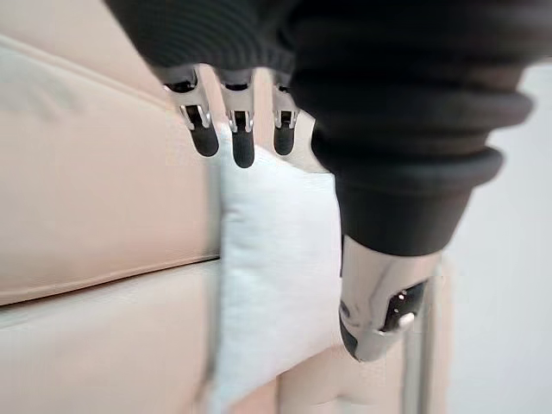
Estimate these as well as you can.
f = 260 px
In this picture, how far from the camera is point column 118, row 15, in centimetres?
It's roughly 6.4 cm from the lens.

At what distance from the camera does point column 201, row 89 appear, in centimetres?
The camera is 12.3 cm from point column 201, row 89.

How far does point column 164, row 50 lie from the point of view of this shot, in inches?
Close to 2.8 in.

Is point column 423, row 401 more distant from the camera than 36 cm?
Yes

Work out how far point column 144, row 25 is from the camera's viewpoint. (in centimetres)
The depth is 6.4 cm.

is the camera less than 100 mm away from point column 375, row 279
Yes

